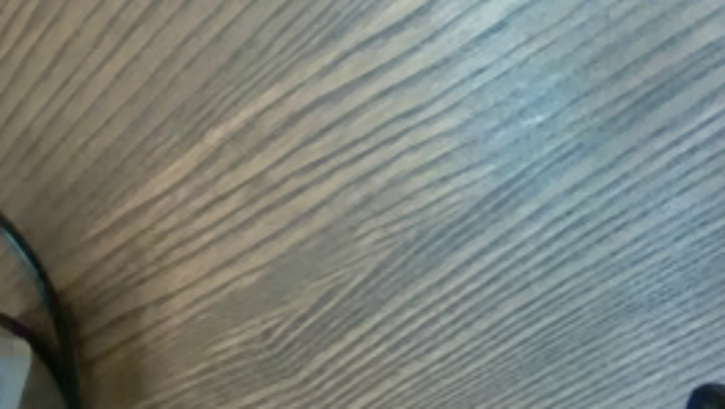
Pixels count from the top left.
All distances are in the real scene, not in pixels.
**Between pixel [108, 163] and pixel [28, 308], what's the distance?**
Around 3 inches

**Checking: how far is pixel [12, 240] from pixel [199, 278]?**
Around 4 inches

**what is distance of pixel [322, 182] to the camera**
Around 13 inches

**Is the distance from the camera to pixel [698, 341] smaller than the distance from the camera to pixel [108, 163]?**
Yes

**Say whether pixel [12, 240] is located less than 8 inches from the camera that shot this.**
No

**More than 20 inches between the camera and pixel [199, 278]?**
No

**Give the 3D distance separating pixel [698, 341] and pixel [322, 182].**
Around 5 inches

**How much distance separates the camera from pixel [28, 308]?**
Around 15 inches

